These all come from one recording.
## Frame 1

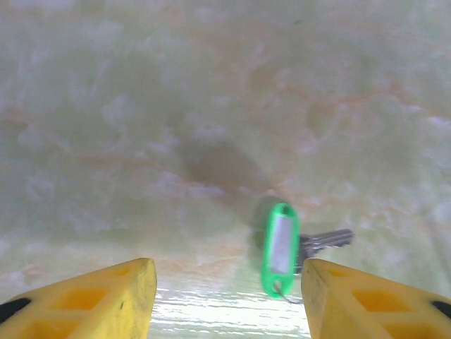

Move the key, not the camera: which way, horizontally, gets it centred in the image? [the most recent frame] left
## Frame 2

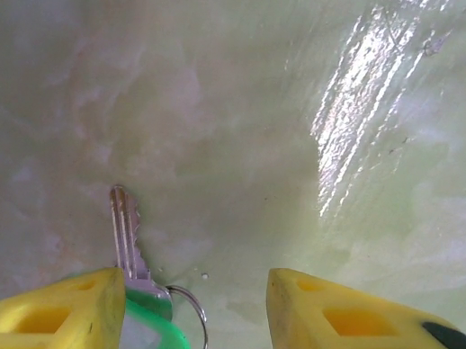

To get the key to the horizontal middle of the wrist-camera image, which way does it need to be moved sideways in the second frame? right
